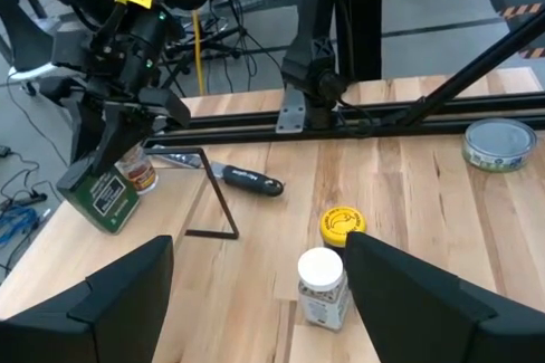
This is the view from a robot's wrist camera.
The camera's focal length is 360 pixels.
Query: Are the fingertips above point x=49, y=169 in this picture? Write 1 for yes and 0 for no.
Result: 0
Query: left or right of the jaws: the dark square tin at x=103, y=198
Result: left
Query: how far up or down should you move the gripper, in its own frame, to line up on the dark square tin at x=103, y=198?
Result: 9.2 cm down
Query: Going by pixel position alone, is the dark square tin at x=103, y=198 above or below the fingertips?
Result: above
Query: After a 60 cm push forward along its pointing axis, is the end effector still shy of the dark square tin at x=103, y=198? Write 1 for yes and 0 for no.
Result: 0
